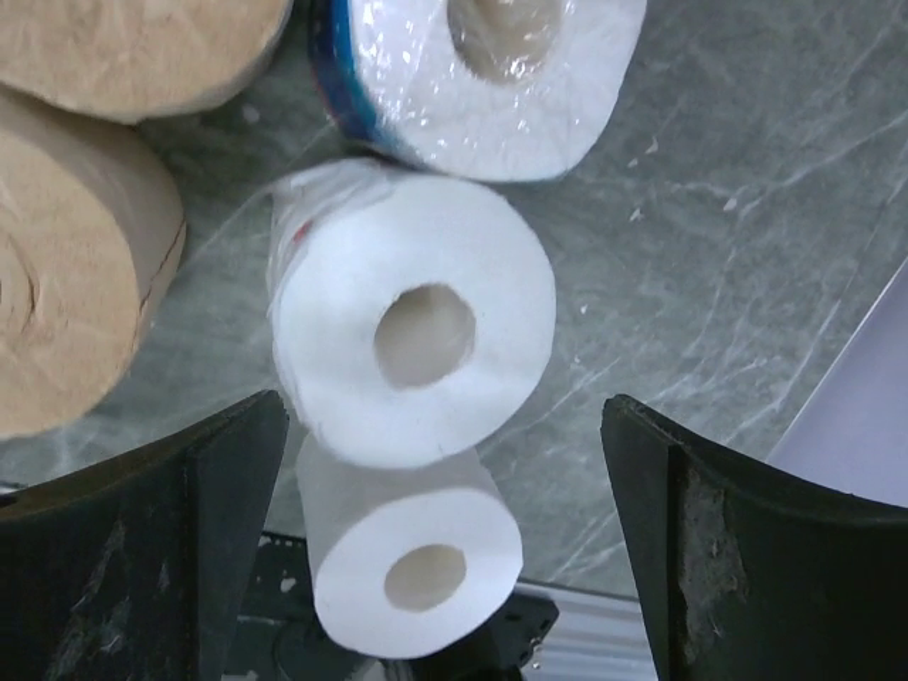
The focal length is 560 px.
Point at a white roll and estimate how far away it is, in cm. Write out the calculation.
Location: (392, 589)
Opposite edges: (309, 554), (517, 525)
Apparent size = √((517 − 309)² + (554 − 525)²) = 210 px
Real size ≈ 10.0 cm
Depth = focal length × real size ÷ apparent size = 560 × 10.0 ÷ 210 = 26.7 cm
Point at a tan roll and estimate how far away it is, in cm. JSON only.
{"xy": [92, 230], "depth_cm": 16.2}
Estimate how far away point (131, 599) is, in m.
0.076
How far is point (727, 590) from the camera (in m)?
0.082
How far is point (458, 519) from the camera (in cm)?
26.0
